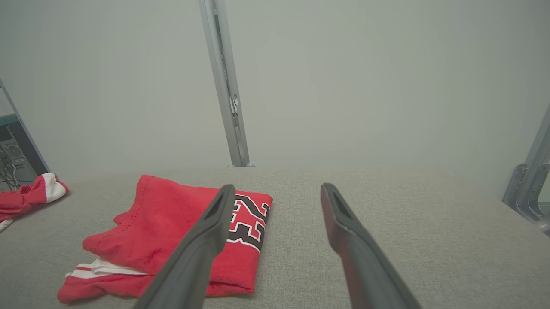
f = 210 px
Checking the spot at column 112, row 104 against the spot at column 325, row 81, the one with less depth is the spot at column 325, row 81.
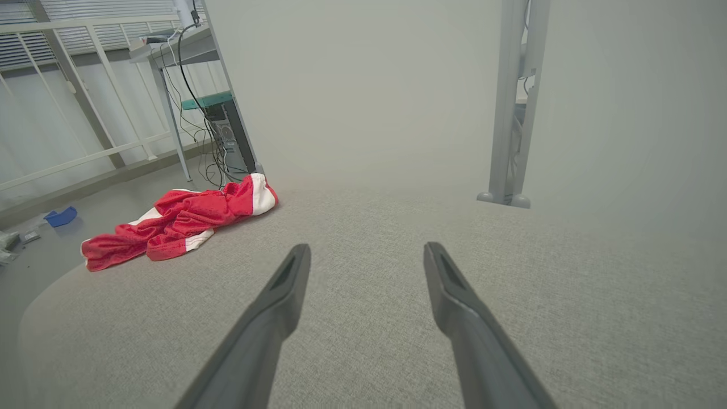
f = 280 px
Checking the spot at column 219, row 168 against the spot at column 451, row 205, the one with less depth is the spot at column 451, row 205.
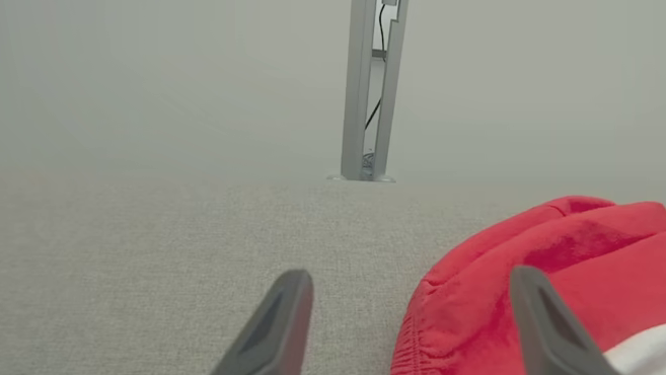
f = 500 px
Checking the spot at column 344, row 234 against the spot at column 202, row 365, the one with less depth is the spot at column 202, row 365.
